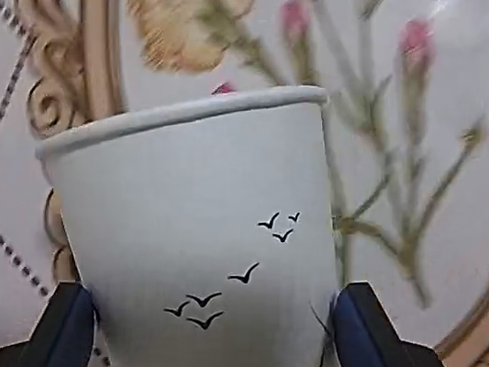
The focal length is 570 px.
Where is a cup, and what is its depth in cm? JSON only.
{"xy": [194, 209], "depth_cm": 10.0}
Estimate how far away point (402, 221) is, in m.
0.19
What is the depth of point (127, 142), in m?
0.10
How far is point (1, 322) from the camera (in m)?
0.20
